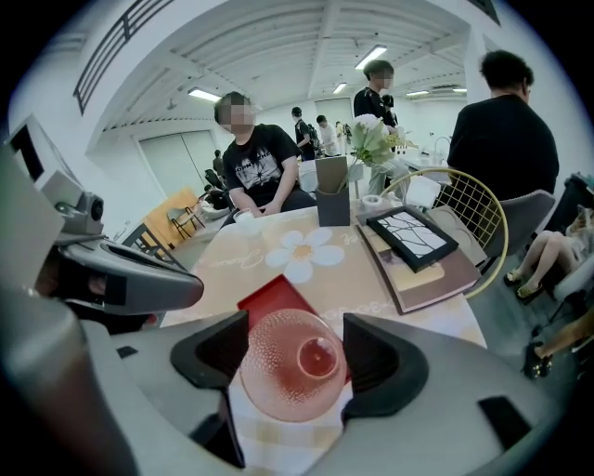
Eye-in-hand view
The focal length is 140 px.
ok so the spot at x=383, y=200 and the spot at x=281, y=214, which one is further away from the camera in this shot the spot at x=281, y=214
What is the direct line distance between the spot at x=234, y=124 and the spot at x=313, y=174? approx. 121.4 cm
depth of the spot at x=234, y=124 approx. 57.9 cm
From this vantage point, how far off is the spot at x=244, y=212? approx. 39.2 cm
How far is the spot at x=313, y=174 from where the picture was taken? approx. 164.9 cm
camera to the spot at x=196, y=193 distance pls approx. 337.0 cm
